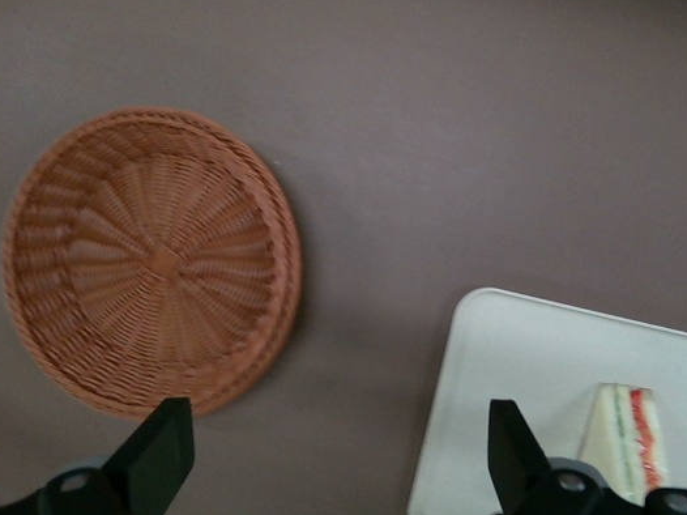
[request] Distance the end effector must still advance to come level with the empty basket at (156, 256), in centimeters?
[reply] 35.4 cm
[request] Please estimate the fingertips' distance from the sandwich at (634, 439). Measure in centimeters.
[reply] 40.2 cm
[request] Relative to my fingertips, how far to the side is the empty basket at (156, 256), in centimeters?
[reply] Left by 21.6 cm
